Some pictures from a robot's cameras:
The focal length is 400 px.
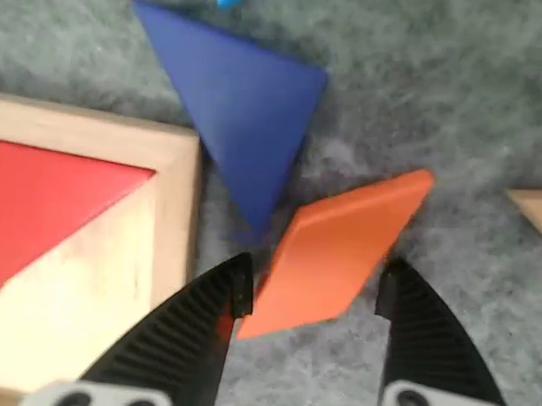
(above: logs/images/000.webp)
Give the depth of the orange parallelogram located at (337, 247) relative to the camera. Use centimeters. It's roughly 10.8cm from the lens.
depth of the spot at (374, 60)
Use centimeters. I'd say 9.8cm.
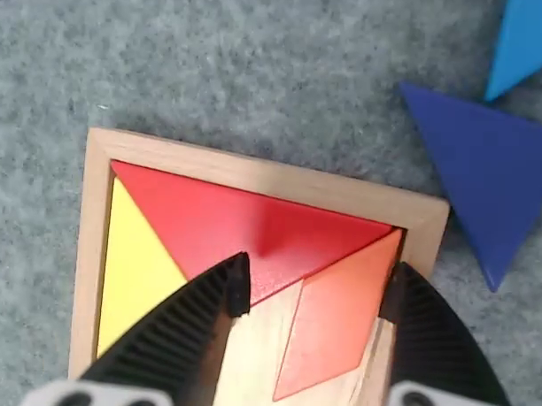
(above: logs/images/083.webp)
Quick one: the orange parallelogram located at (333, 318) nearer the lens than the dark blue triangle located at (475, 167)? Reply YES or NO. NO
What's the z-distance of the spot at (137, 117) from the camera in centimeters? Somewhere near 14.5cm.
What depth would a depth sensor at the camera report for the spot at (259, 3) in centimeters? About 12.6cm from the camera.
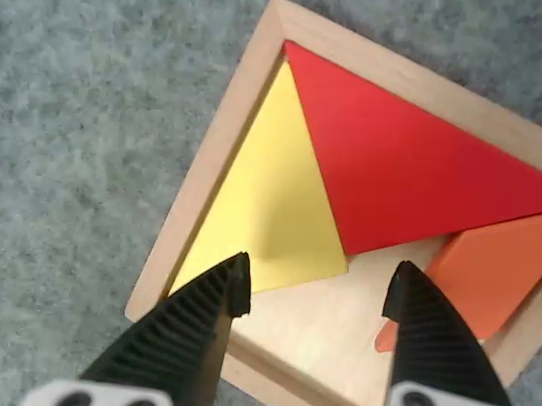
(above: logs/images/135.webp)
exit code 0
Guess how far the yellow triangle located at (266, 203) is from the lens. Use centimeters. 13.4cm, roughly.
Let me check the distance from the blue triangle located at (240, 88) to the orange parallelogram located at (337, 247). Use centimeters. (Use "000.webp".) Estimated: 4.8cm.
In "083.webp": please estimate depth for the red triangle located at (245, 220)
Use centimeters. Depth: 13.3cm.
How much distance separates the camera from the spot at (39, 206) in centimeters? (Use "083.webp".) Somewhere near 16.5cm.
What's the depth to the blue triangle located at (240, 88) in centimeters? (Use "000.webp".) I'd estimate 9.5cm.
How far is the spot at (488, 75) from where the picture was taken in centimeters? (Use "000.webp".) About 9.6cm.
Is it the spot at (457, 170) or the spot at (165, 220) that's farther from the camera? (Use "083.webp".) The spot at (165, 220) lies farther out.
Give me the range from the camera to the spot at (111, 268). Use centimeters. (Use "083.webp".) Estimated at 15.4cm.
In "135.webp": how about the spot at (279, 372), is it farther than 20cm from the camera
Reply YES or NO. NO
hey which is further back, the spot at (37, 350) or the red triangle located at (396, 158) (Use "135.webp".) The spot at (37, 350), by depth.
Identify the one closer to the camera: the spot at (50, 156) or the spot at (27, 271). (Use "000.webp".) The spot at (50, 156), it seems.
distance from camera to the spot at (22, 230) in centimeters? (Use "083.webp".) I'd say 17.0cm.
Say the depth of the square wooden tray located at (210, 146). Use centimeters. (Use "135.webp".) About 13.5cm.
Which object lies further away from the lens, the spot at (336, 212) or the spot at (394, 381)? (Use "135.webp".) The spot at (336, 212) lies farther out.
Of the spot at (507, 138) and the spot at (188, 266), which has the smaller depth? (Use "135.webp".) The spot at (507, 138) is in front.
